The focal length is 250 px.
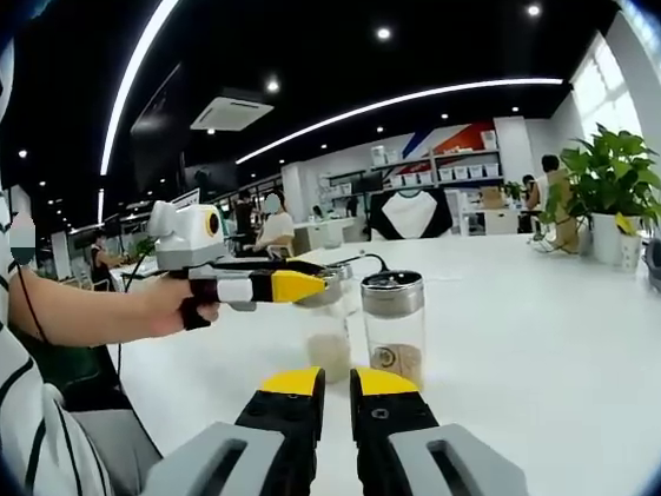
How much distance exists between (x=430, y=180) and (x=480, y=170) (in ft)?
3.506

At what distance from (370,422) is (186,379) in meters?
0.317

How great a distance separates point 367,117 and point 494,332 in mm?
5253

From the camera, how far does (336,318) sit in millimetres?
239

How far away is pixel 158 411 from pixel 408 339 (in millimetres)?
294

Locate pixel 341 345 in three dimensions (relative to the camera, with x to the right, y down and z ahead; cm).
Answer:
(1.1, 10.1, 24.2)

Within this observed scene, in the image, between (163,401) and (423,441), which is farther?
(163,401)

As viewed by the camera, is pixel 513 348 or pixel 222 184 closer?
pixel 513 348

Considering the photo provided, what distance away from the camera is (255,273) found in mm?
211

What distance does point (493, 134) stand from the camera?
12.238ft

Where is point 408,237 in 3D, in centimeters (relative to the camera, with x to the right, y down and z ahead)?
(42.3, -6.0, 131.0)

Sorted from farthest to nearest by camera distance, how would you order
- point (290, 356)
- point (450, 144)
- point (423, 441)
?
point (450, 144), point (290, 356), point (423, 441)

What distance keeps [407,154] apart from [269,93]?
3.218 metres

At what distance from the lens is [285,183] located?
5693 millimetres

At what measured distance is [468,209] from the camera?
2.456m

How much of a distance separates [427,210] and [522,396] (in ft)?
4.140

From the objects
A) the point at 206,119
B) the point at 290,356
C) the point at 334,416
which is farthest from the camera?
the point at 206,119

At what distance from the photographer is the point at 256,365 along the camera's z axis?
0.300m

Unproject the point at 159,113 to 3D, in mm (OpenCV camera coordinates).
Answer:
(-674, -535, 700)

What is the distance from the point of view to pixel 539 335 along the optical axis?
0.224 m

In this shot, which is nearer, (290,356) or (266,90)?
(290,356)

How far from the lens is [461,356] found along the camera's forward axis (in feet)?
0.800

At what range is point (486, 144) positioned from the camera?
384.6 centimetres
